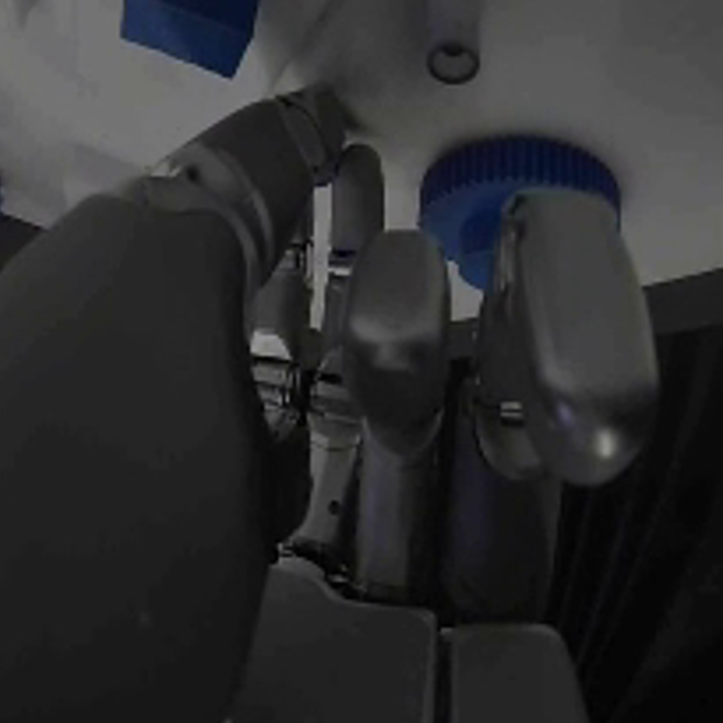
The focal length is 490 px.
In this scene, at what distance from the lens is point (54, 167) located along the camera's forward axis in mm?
177

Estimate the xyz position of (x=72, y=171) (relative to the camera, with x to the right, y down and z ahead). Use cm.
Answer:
(-11.1, -6.0, 15.6)

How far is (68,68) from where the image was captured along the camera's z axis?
11.2cm

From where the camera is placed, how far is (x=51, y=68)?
0.112 m

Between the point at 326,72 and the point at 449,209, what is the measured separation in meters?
0.049

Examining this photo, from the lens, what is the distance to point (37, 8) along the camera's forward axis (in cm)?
8.8

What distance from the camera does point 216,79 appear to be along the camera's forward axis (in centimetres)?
10.5

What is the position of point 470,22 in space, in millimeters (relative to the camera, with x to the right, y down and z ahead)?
(23, -47, 79)

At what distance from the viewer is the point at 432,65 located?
0.080m

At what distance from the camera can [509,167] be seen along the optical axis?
0.398 ft

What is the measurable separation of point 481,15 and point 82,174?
151mm

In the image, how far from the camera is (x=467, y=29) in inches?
3.07

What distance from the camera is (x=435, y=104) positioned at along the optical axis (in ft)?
0.382

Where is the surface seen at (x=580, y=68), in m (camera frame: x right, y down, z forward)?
(0.052, -0.048, 0.096)
